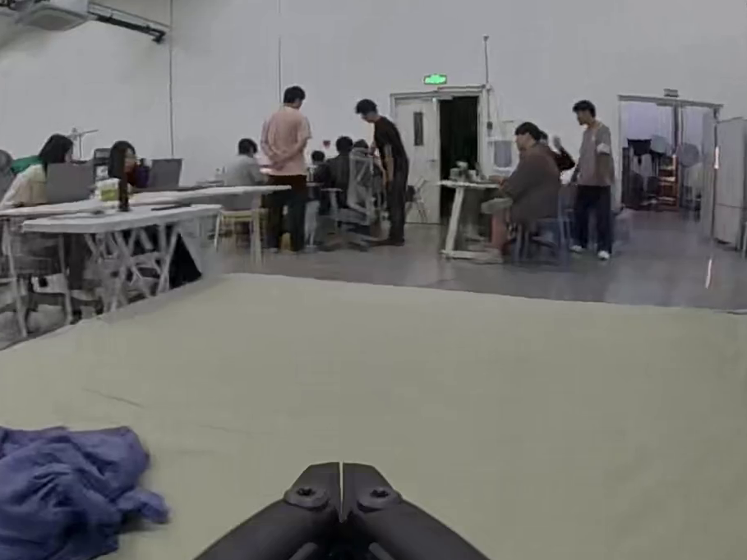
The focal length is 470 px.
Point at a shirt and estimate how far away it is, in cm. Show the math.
Pixel: (286, 133)
Edge pixels: (285, 105), (285, 175)
Apparent size = 175 − 105 = 70 px
Real size ≈ 70.8 cm
Distance from the camera = focal length × real size ÷ apparent size = 470 × 70.8 ÷ 70 = 475.4 cm
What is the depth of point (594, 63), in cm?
586.9
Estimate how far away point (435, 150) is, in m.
7.017
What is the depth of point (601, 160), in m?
4.455
